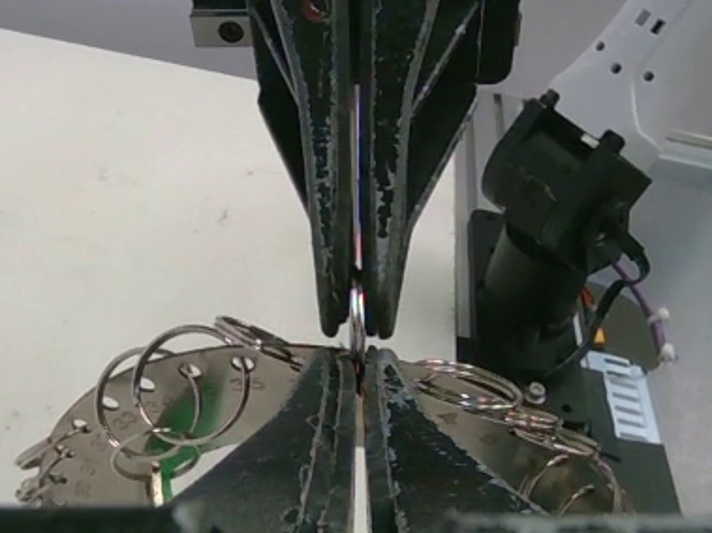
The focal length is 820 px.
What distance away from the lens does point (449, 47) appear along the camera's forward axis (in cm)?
16.6

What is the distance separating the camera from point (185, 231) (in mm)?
562

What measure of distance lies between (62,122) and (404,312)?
0.305 m

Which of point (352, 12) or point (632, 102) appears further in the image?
point (632, 102)

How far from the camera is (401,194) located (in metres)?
0.163

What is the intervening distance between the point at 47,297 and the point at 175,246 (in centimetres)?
9.1

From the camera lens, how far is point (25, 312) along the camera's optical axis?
1.613 feet

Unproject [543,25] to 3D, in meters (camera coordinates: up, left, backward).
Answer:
(0.218, -0.170, -0.735)

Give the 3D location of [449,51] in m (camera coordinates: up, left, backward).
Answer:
(0.044, -0.019, -0.168)

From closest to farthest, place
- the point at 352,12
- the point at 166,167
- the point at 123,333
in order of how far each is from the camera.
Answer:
1. the point at 352,12
2. the point at 123,333
3. the point at 166,167

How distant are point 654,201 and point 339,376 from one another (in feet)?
2.053

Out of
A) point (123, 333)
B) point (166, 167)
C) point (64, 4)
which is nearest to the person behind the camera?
point (123, 333)

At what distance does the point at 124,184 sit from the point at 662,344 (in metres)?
0.391

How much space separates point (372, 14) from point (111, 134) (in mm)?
515

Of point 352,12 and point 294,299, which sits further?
point 294,299

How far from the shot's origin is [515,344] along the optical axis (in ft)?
1.692

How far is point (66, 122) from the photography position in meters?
0.628

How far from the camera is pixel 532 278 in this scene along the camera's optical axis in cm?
49.2

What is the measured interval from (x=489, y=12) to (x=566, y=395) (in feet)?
1.195

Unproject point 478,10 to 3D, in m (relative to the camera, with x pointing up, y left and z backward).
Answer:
(0.053, -0.025, -0.169)

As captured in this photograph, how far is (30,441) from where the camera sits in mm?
428

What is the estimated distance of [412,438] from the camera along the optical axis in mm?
99

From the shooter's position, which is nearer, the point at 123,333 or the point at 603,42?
the point at 603,42
